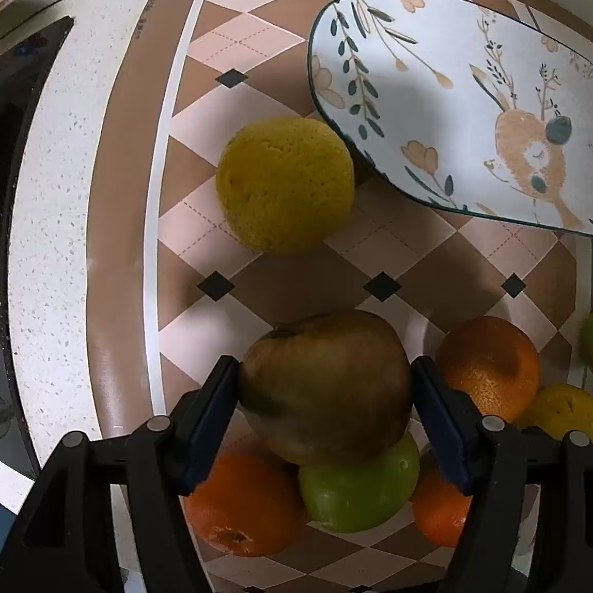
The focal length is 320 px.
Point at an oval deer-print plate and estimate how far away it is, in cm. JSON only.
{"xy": [476, 102], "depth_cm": 15.6}
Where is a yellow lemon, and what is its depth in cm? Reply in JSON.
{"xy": [285, 185], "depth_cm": 10.4}
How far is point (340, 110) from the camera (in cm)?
13.4
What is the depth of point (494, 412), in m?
0.110
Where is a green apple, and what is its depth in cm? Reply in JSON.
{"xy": [359, 489], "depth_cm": 11.1}
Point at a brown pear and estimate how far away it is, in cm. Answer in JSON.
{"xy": [326, 386], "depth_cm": 9.2}
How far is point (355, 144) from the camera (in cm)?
12.8
